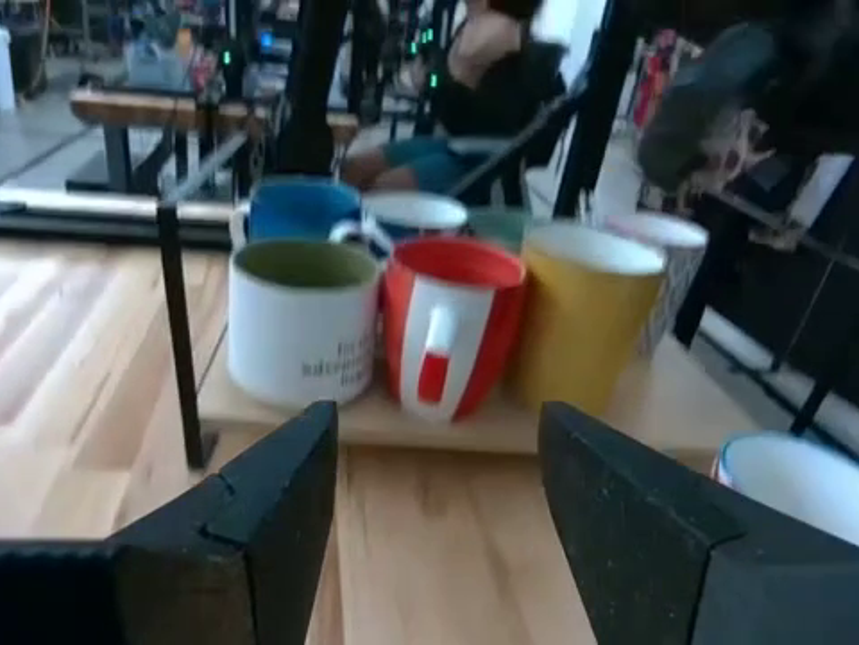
Grasp planning: width of the red-and-white mug near column 448, row 260?
(a) 5.7 cm
(b) 3.9 cm
(c) 8.4 cm
(d) 12.3 cm
-> c
Distance of the red-and-white mug near column 448, row 260 from the lens?
(a) 23.4 cm
(b) 39.7 cm
-> b
From end to end, how long is the red-and-white mug near column 448, row 260?
(a) 12.2 cm
(b) 18.5 cm
-> a
how far away is the low wooden board near column 673, row 409 from the camera in this shot
(a) 68.6 cm
(b) 167.6 cm
(c) 107.2 cm
(d) 43.9 cm
-> d
what's the real distance the red-and-white mug near column 448, row 260 to the low wooden board near column 673, row 409
(a) 13.3 cm
(b) 8.4 cm
(c) 21.0 cm
(d) 5.3 cm
-> c
